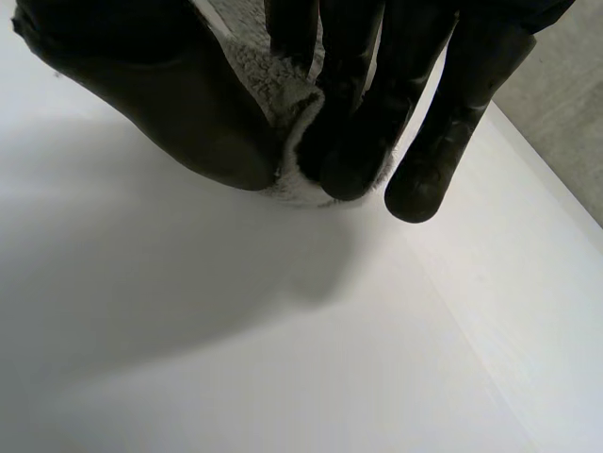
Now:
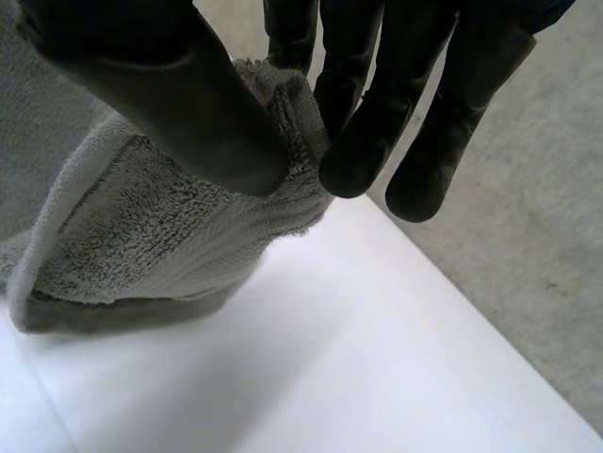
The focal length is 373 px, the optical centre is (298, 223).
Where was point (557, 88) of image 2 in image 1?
out of view
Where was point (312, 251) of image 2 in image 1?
[547, 235]
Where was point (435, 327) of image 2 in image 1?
out of view
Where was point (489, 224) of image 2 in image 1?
out of view
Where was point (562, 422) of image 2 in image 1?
out of view
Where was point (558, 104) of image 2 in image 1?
out of view
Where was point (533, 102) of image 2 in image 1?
out of view
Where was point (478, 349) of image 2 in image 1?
out of view
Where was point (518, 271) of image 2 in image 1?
out of view
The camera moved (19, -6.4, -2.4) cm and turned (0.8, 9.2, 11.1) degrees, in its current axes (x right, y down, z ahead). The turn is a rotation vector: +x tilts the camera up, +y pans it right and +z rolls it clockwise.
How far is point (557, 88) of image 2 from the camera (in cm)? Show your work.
In image 1: out of view, so can't triangulate
Depth by eye ~ 48.3 cm
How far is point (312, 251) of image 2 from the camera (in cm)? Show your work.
In image 1: (547, 235)
Lens distortion: small
With the camera's turn undone = (547, 235) rotated by (-0.8, -9.2, -11.1) degrees = (467, 200)
Parallax in x = 467 - 312 = 155 px
Pixels from centre = 467 - 298 = 169 px
Depth = (focal length * move right - pixels from centre * move ahead) / parallax = (373 * 19 - 169 * (-2.4)) / 155 = (7087 - (-405.6)) / 155 = 7492.6 / 155 = 48.3 cm
